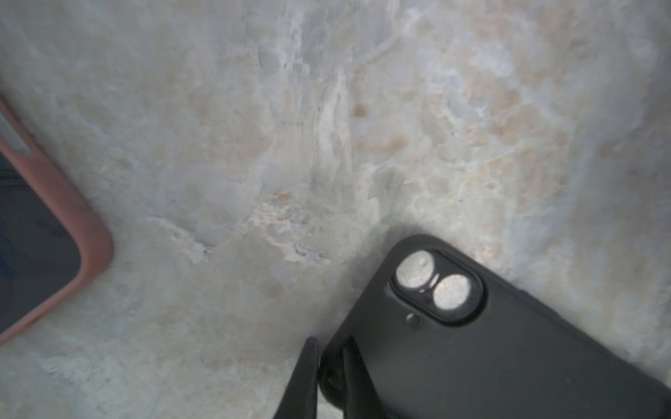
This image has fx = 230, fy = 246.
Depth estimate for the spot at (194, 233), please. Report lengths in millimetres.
90 millimetres
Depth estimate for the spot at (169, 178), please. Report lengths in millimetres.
87 millimetres
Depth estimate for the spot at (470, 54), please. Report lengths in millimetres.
80 millimetres
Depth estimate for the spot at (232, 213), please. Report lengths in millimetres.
89 millimetres
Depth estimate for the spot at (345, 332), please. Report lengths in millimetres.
96 millimetres
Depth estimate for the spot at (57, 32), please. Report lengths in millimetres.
79 millimetres
